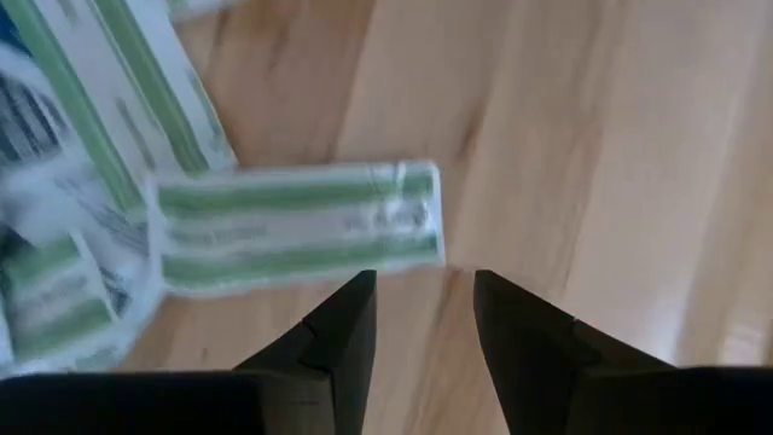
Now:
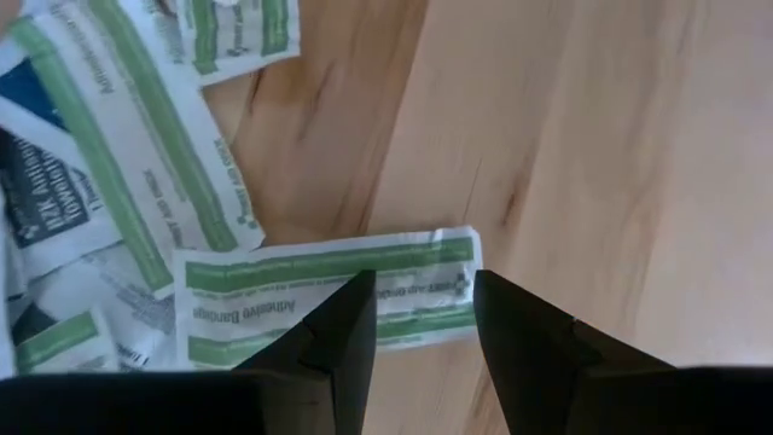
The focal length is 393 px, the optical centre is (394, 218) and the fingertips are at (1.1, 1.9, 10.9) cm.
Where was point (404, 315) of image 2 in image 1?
[367, 241]
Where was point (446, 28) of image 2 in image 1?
out of view
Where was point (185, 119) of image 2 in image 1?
[156, 51]
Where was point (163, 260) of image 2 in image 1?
[136, 185]
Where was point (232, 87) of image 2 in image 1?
[201, 20]
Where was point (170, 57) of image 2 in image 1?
out of view
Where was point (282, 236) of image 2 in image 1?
[253, 159]
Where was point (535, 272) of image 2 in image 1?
[489, 198]
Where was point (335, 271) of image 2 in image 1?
[305, 198]
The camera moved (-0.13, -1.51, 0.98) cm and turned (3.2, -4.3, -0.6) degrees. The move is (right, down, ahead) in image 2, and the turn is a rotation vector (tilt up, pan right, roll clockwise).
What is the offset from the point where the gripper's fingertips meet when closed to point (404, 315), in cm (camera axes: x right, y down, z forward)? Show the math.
In image 1: (367, 241)
Lens distortion: small
With the camera's turn undone = (367, 241) rotated by (-3.2, 4.3, 0.6) degrees = (396, 263)
Shift in y = 263 - 315 = -52 px
Pixels from centre = 263 - 218 = 45 px
Depth = (focal length * move down - pixels from centre * move ahead) / shift = (393 * (-1.51) - 45 * 0.98) / (-52) = (-593.43 - 44.1) / (-52) = -637.53 / (-52) = 12.3 cm
Right of the camera = (x - centre x) * depth / focal length = (404 - 394) * 12.3 / 393 = 0.3 cm
Down from the camera = (y - centre y) * depth / focal length = (315 - 218) * 12.3 / 393 = 3.0 cm
Offset = (right, down, depth) - fingertips = (0.3, 3.0, 12.3) - (1.1, 1.9, 10.9) = (-0.8, 1.1, 1.4) cm
If I closed now, would that point be between the fingertips? maybe
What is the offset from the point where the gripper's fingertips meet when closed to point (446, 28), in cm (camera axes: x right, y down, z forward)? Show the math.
In image 1: out of view, so can't triangulate
Depth by eye ~ 12.0 cm
Right of the camera = (x - centre x) * depth / focal length = (446 - 394) * 12.0 / 393 = 1.6 cm
Down from the camera = (y - centre y) * depth / focal length = (28 - 218) * 12.0 / 393 = -5.8 cm
Offset = (right, down, depth) - fingertips = (1.6, -5.8, 12.0) - (1.1, 1.9, 10.9) = (0.5, -7.7, 1.1) cm
If I closed now, would that point be between the fingertips? no
